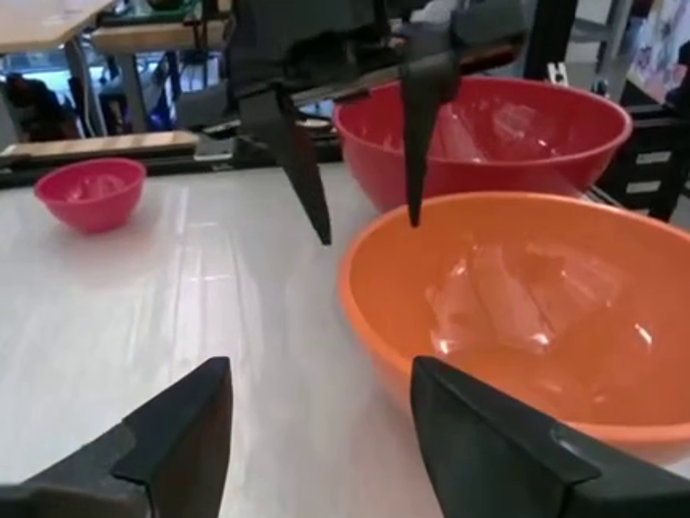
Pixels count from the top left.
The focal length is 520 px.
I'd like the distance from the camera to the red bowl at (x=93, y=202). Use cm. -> 51.0
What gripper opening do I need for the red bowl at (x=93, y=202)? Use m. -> 0.095
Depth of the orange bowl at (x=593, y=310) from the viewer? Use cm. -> 33.5
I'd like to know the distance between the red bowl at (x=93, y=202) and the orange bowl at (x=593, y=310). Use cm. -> 43.6
